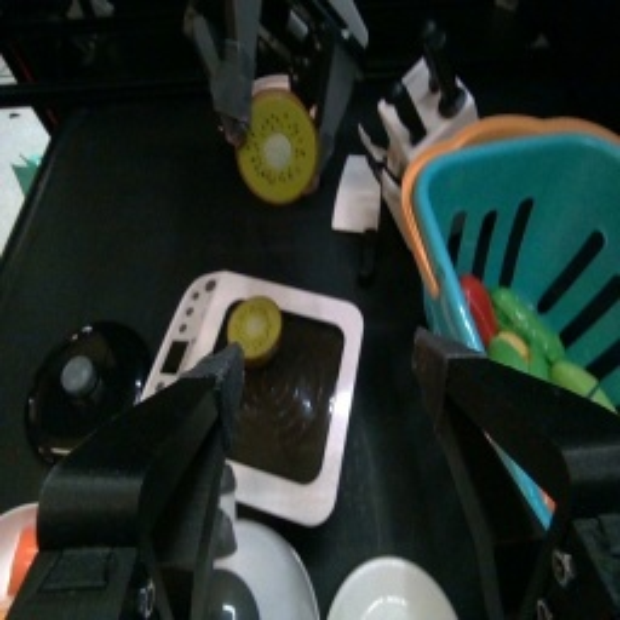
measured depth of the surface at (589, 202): 33.0 cm
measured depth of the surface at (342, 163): 49.1 cm
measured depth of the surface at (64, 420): 33.5 cm
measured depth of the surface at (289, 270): 40.8 cm
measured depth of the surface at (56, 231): 44.1 cm
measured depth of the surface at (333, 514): 29.3 cm
